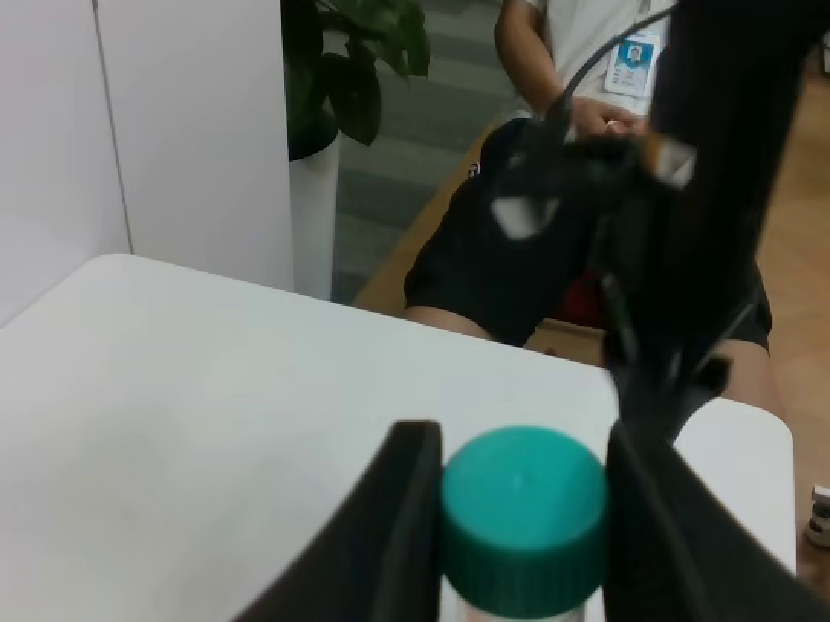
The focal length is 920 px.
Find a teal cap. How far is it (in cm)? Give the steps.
Location: (523, 512)
Edges: (444, 521), (606, 525)
Apparent size = √((606 − 444)² + (525 − 521)²) = 162 px
Physical size ≈ 1.9 cm
Distance from the camera = focal length × physical size / apparent size = 920 × 1.9 / 162 = 10.8 cm
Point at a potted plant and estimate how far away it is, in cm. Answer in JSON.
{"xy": [343, 26], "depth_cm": 140.0}
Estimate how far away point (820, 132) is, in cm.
297.1
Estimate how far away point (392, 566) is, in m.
0.09
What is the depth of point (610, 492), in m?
0.11
